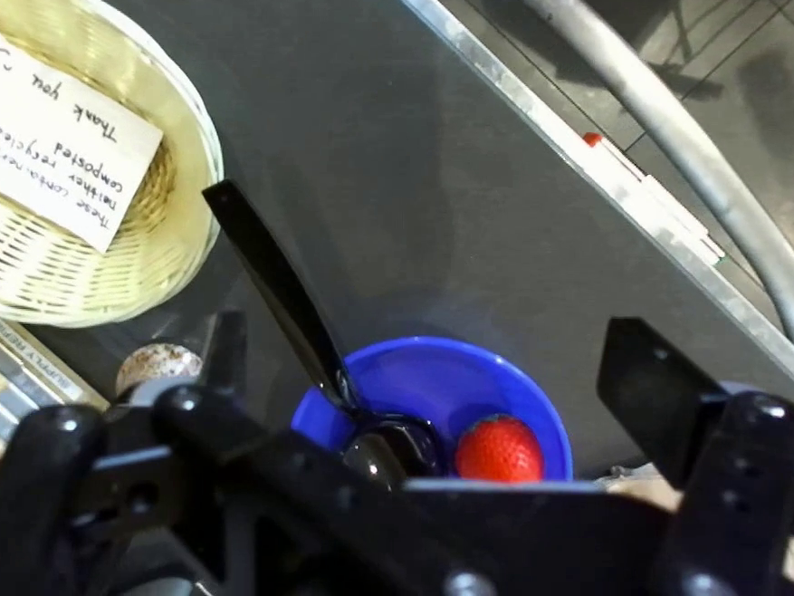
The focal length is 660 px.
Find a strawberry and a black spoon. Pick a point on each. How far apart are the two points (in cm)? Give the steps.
Strawberry: at (502, 448), depth ~ 33.7 cm
Black spoon: at (297, 324), depth ~ 32.1 cm
Gap in the image plane ~ 12.2 cm
Depth gap = 33.7 - 32.1 = 1.6 cm
Straight-line distance = sqrt(gap in the image plane**2 + depth gap**2) = sqrt(12.2**2 + 1.6**2) = 12.3 cm
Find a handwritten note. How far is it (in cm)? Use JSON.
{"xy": [38, 129], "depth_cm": 35.6}
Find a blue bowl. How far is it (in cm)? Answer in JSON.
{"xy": [450, 370], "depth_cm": 34.2}
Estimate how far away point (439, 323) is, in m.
0.364
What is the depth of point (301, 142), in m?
0.350
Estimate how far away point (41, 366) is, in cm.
38.3
